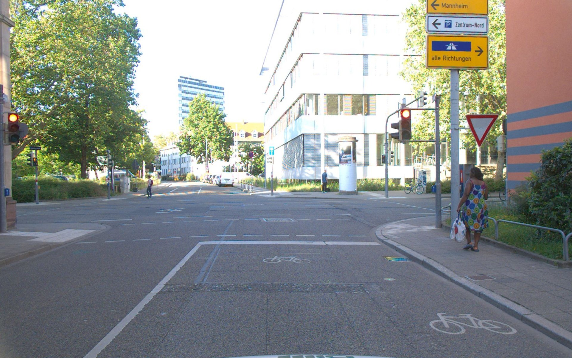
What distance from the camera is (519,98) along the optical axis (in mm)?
16644

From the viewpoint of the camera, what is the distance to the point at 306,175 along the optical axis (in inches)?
1851

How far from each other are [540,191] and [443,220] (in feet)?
19.6

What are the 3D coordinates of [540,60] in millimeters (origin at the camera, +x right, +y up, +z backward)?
(8054, 3553, -15506)

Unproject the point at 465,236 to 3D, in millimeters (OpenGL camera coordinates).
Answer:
(3436, -1122, -9431)

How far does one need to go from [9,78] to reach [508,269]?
1435 centimetres

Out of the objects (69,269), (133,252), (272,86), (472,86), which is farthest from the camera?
(272,86)

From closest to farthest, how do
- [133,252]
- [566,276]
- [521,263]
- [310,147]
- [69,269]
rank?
1. [566,276]
2. [521,263]
3. [69,269]
4. [133,252]
5. [310,147]

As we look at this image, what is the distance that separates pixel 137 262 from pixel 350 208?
1350cm

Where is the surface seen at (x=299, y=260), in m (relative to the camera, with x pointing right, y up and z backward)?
(0.17, -1.49, -8.98)

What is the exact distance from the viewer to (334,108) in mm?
52238

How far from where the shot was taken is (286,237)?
1229 centimetres

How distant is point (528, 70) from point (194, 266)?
13308 mm

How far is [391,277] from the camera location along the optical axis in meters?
7.66

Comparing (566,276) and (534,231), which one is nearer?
(566,276)

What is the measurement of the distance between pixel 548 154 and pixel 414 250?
311 centimetres

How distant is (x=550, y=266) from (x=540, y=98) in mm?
9549

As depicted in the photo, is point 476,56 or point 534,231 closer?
point 534,231

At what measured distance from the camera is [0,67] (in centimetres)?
1405

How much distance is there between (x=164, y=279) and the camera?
24.1 feet

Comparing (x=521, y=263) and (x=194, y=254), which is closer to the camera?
(x=521, y=263)

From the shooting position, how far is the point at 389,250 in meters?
10.5

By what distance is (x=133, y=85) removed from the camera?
3911cm
